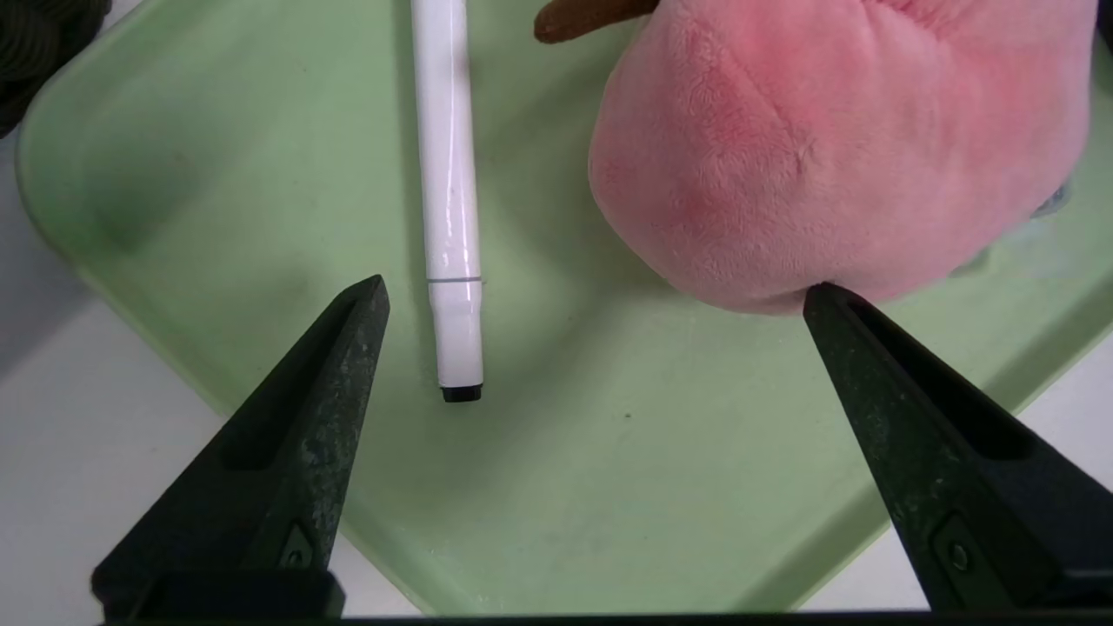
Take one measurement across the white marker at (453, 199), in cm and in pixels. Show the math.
Actual size ≈ 1.5 cm
Endpoints: (424, 201), (476, 198)
Size in the image = √((476 − 424)² + (201 − 198)²) = 52 px
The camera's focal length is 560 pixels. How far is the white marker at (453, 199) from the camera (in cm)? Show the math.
Depth = focal length × actual size ÷ size in the image = 560 × 1.5 ÷ 52 = 16.2 cm
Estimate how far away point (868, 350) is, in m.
0.098
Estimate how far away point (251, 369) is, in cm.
17.7
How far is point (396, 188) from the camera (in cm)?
17.6
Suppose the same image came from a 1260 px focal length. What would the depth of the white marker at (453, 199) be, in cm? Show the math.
Depth = focal length × actual size ÷ size in the image = 1260 × 1.5 ÷ 52 = 36.3 cm
